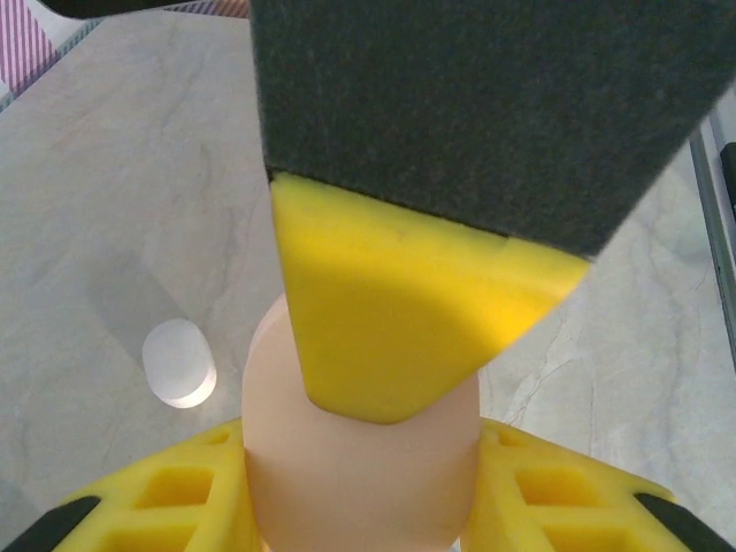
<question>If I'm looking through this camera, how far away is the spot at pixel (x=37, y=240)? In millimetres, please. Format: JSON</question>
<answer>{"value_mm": 385}</answer>
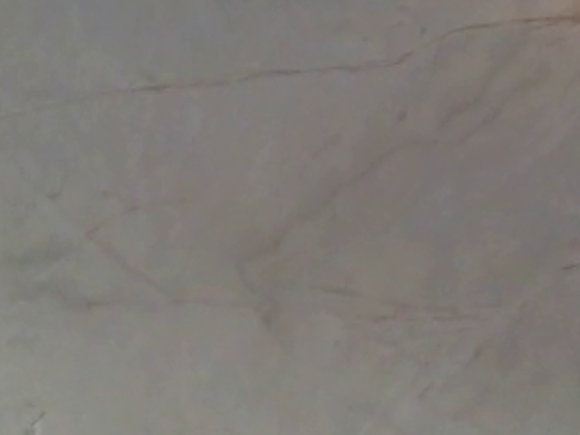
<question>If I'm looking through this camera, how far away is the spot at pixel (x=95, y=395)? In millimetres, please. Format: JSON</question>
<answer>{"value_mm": 206}</answer>
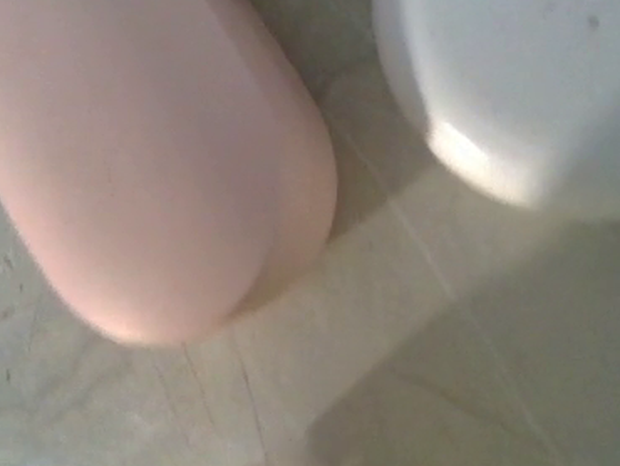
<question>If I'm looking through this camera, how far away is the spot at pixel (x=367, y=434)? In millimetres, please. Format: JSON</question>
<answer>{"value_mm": 94}</answer>
